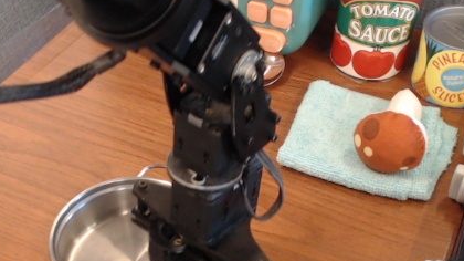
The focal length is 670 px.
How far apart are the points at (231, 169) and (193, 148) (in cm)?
2.5
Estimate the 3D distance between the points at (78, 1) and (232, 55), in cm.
7.2
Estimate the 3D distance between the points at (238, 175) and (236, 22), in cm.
9.1
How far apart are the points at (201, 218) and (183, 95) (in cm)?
6.4
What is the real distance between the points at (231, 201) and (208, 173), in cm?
3.5
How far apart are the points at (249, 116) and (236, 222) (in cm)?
8.7
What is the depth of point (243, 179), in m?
0.358
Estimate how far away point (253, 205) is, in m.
0.386
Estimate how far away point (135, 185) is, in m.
0.391
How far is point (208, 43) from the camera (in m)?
0.268
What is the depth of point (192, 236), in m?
0.363
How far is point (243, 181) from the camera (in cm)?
35.9
